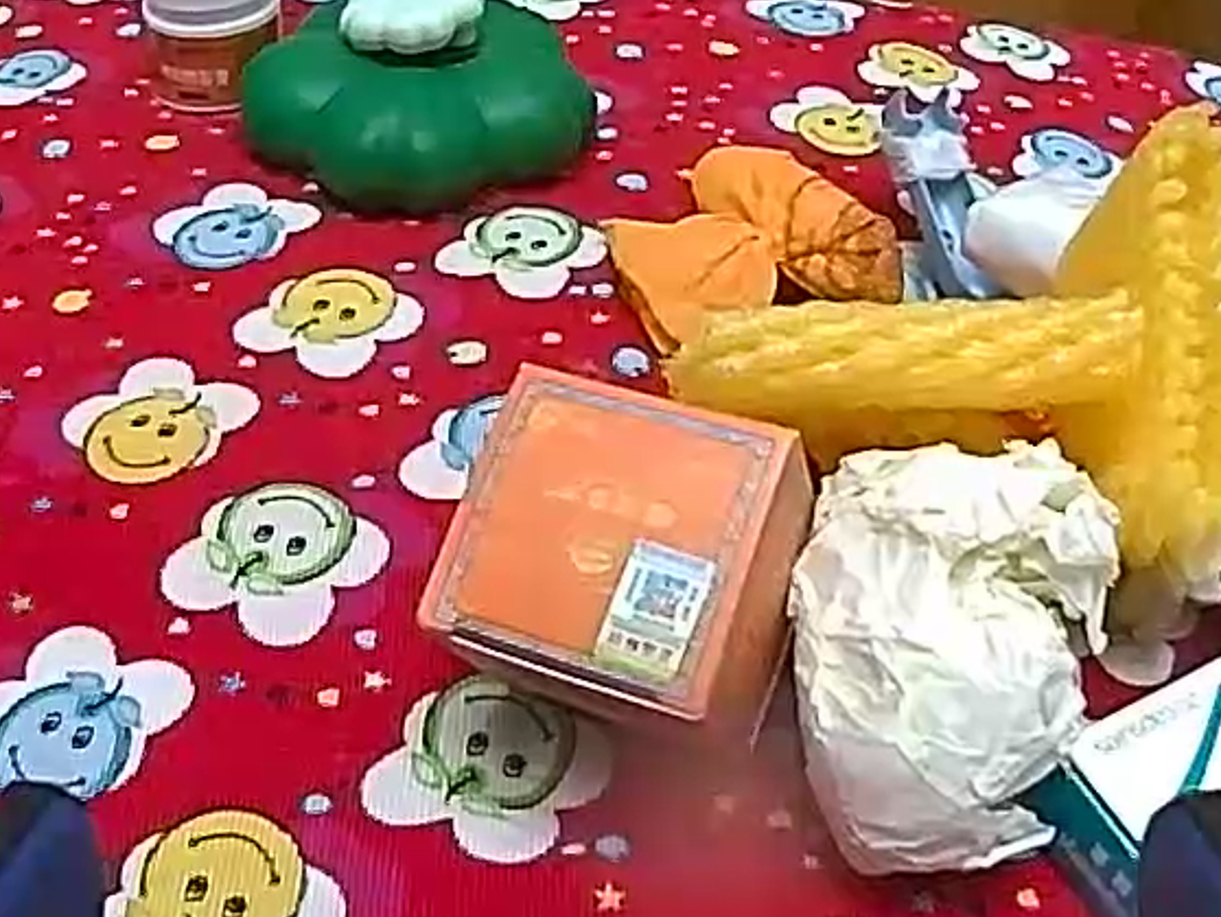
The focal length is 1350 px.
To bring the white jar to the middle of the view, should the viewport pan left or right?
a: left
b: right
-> a
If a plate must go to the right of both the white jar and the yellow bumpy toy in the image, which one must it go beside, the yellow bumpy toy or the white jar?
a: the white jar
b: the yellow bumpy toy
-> b
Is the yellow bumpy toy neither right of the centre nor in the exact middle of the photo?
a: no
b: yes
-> a
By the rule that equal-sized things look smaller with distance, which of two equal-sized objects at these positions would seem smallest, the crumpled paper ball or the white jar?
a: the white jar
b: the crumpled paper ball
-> a
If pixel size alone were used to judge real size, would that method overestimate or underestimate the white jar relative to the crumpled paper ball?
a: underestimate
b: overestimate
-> a
